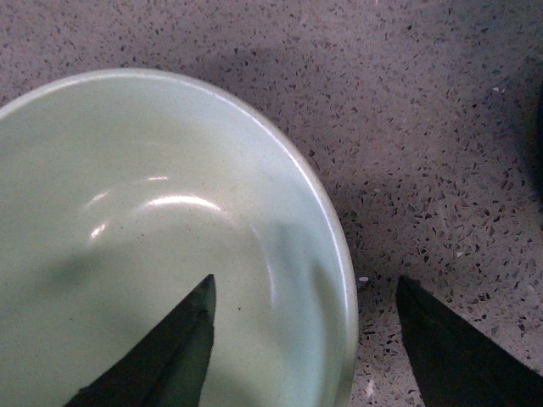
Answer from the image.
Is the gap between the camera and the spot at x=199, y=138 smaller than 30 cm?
Yes.
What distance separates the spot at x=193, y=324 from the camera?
I'd estimate 7.7 cm.
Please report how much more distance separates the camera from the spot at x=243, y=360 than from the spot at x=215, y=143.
About 2.1 cm.
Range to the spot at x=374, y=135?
13.9 cm or so.
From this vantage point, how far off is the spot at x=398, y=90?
That's 14.1 cm.
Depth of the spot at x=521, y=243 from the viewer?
The camera is 12.6 cm from the spot at x=521, y=243.
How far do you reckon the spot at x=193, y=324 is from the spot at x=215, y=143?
Looks like 5.8 cm.
